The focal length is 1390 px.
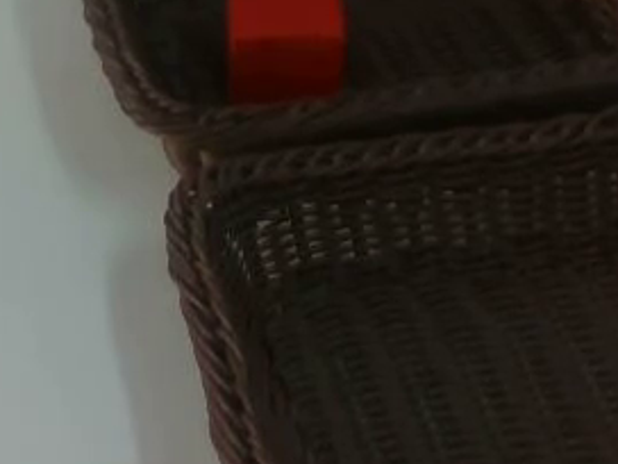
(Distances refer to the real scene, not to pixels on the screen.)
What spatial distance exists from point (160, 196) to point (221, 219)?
92 millimetres

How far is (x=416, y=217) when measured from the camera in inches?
22.55

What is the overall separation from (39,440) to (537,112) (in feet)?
0.816

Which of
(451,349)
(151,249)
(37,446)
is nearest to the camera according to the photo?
(37,446)

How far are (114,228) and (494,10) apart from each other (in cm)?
23.6

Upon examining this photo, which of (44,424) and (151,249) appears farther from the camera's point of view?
(151,249)

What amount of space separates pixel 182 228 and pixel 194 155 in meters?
0.064

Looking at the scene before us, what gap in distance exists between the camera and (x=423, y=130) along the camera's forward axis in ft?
1.926

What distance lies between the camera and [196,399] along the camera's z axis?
1.784ft

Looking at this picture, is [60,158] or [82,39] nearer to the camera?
[60,158]

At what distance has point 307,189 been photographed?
21.79 inches

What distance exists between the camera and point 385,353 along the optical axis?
54.9cm

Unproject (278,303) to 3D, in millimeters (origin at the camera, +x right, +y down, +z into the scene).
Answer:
(-12, 29, 561)

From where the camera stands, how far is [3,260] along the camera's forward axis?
0.587 metres

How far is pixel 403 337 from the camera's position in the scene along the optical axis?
1.822 feet

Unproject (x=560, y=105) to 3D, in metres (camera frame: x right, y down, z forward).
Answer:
(0.105, -0.053, 0.603)

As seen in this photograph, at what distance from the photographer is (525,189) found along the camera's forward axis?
0.581 m

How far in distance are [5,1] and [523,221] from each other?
0.303 meters

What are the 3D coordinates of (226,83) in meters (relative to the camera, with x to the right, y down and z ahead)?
(-0.039, -0.071, 0.658)

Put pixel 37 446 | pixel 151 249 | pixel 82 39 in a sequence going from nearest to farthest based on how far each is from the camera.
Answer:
pixel 37 446
pixel 151 249
pixel 82 39

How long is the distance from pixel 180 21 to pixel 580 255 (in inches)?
9.06

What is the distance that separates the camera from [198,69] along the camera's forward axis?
666 mm

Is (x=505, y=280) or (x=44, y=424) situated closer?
(x=44, y=424)
